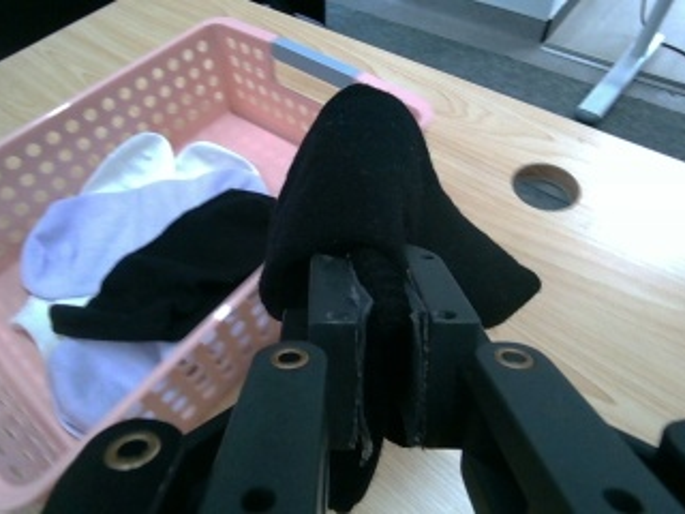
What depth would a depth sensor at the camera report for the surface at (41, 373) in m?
approx. 0.285 meters
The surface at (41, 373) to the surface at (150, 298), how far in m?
approx. 0.088 meters
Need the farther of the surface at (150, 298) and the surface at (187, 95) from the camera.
the surface at (187, 95)
